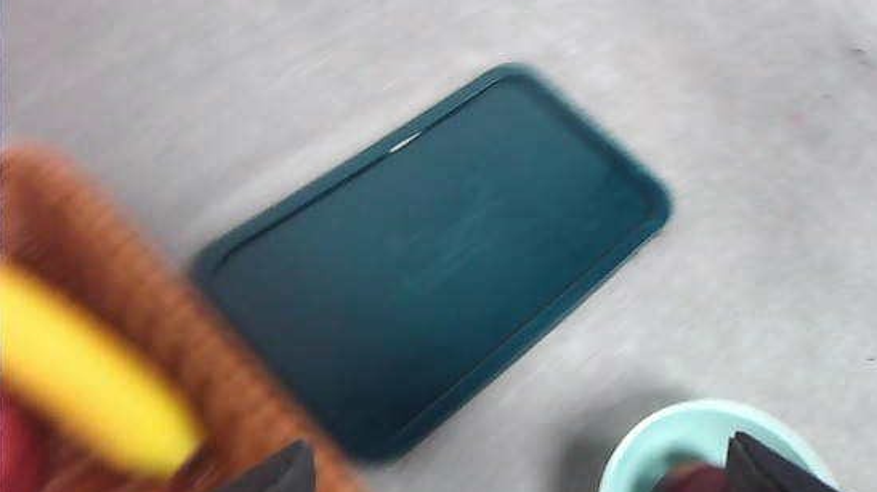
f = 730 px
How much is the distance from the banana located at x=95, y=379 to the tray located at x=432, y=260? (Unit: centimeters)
18.3 cm.
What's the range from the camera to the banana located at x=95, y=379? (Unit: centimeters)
32.6 cm.
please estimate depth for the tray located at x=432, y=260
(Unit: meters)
0.435 m.
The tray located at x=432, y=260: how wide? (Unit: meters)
0.165 m.
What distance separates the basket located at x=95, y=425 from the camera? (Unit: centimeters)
32.2 cm.
